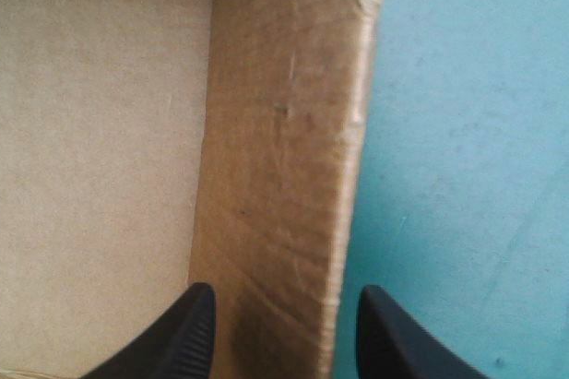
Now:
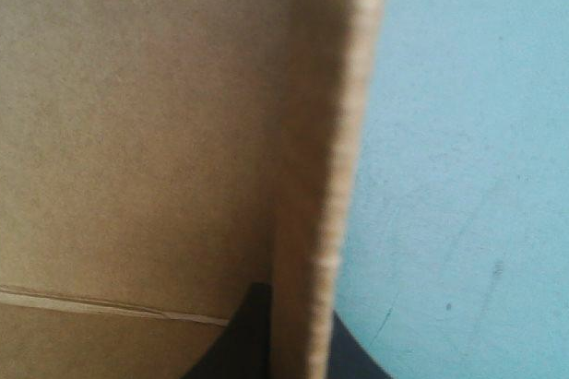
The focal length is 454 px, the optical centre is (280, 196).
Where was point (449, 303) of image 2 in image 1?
[495, 357]
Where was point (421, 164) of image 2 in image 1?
[436, 145]
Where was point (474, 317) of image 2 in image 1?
[537, 377]
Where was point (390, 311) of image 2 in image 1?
hidden
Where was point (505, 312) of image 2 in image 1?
out of view
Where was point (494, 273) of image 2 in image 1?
[567, 307]
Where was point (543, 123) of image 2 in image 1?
out of view
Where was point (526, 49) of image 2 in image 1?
out of view
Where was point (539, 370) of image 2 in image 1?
out of view
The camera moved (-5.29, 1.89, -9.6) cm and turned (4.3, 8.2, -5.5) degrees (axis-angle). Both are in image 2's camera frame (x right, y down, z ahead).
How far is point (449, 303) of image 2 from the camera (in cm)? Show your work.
Match in image 1: (495, 357)
Lens distortion: small
Corrected for the turn = (495, 357) rotated by (-4.3, -8.2, 5.5) degrees = (408, 403)
Parallax in y = 403 - 303 = 100 px
Pixels from centre = 403 - 196 = 207 px
Depth = (focal length * move down - pixels from centre * move ahead) / parallax = (454 * 1.89 - 207 * (-9.6)) / 100 = (858.06 - (-1987.2)) / 100 = 2845.26 / 100 = 28.5 cm
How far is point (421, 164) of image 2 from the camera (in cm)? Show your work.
Match in image 1: (436, 145)
Lens distortion: small
Corrected for the turn = (436, 145) rotated by (-4.3, -8.2, 5.5) degrees = (368, 192)
Parallax in x = 368 - 421 = -53 px
Pixels from centre = 368 - 280 = 88 px
Depth = (focal length * move right - pixels from centre * move ahead) / parallax = (454 * (-5.29) - 88 * (-9.6)) / (-53) = (-2401.66 - (-844.8)) / (-53) = -1556.86 / (-53) = 29.4 cm
